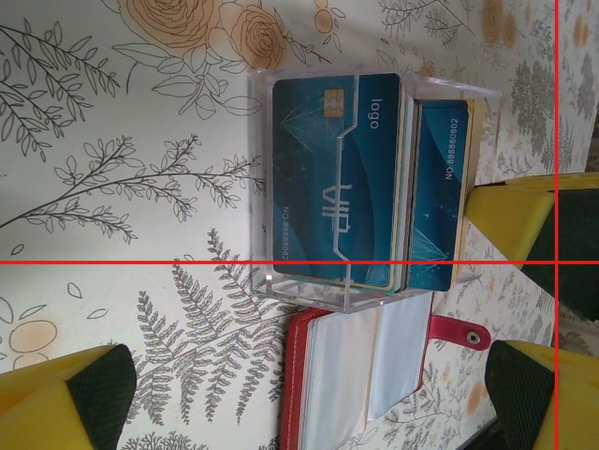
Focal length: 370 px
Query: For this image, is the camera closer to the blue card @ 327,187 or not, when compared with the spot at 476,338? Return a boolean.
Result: True
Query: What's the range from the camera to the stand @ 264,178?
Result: It's roughly 17.2 centimeters from the lens.
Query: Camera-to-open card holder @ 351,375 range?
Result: Roughly 23.0 centimeters from the viewpoint.
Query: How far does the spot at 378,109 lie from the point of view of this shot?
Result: The depth is 14.1 centimeters.
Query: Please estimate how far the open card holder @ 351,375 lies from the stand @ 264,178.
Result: approx 13.9 centimeters
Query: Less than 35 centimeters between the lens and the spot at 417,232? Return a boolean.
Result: True
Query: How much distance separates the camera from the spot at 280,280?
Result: 17.8 centimeters.
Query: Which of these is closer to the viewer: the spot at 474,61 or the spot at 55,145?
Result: the spot at 55,145
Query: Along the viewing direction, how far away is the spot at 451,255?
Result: The depth is 17.2 centimeters.
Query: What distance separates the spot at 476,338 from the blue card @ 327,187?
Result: Close to 21.8 centimeters.
